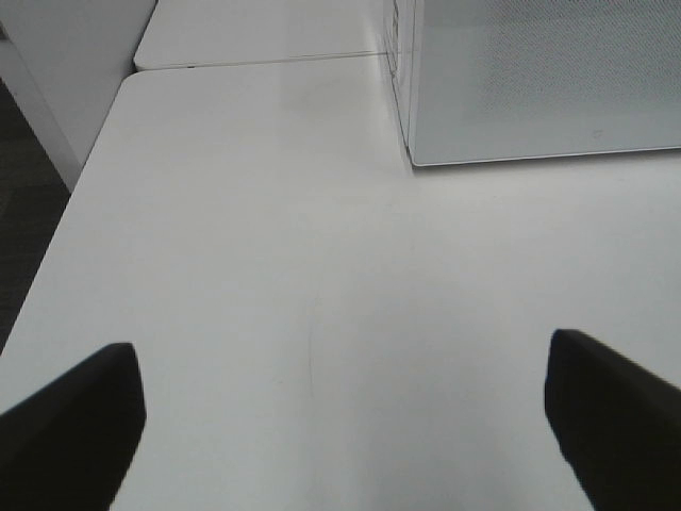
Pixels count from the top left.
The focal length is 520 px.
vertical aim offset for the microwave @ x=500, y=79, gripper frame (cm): 3.5 up
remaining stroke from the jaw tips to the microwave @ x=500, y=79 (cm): 35.7
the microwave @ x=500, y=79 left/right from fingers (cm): 14.1 to the right
